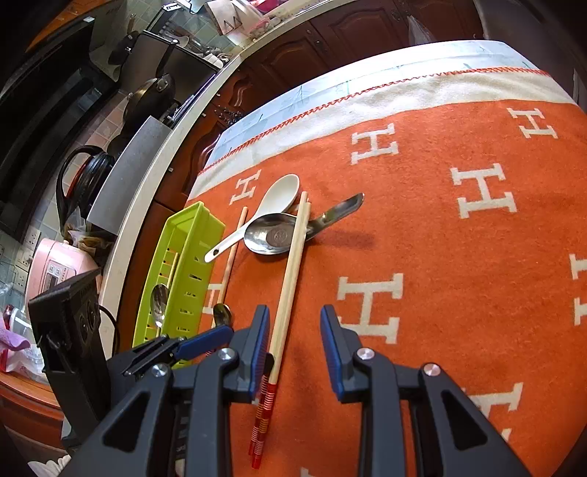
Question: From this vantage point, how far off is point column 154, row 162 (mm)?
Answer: 420 mm

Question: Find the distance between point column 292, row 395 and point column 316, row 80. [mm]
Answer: 451 mm

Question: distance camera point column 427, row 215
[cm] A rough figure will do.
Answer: 13 cm

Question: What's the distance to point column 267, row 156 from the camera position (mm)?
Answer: 282 mm

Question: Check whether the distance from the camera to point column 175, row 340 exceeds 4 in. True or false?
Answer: True

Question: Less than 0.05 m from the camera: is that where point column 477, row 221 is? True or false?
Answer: False

